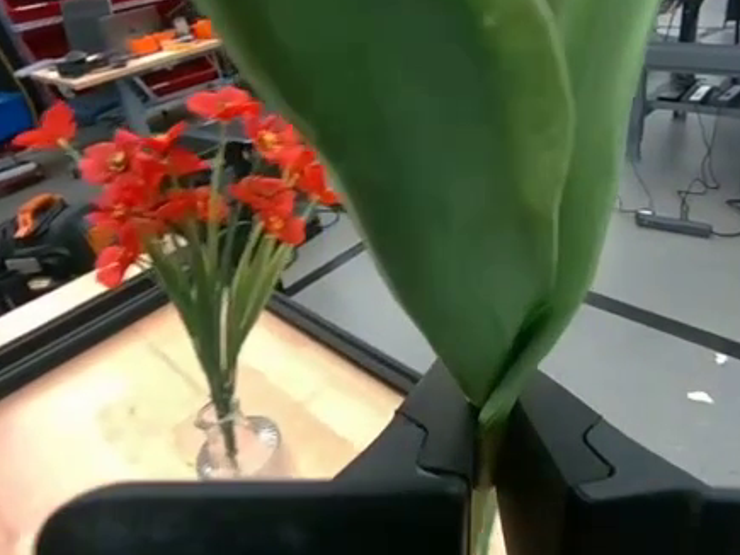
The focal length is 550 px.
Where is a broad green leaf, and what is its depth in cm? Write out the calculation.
Location: (400, 53)
Edges: (337, 177), (554, 29)
Size in pixels = sqrt((554 - 337)^2 + (177 - 29)^2) = 263 px
Actual size: about 3.0 cm
Depth = focal length * actual size / size in pixels = 550 * 3.0 / 263 = 6.3 cm
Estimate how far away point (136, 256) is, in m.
0.289
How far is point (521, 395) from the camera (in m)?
0.082
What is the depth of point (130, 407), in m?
0.550
